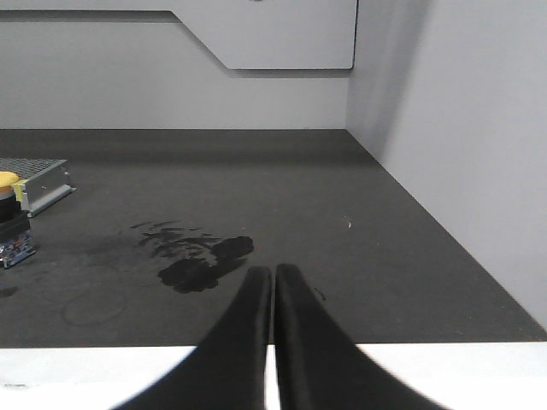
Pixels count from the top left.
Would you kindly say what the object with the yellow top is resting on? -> It is resting on the dark flat surface.
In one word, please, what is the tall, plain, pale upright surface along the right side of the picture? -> Wall
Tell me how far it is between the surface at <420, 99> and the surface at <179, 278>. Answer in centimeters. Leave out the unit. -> 35.7
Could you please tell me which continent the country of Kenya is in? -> Kenya is in Africa.
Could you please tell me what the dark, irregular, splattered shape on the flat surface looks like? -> A dark stain or wet patch
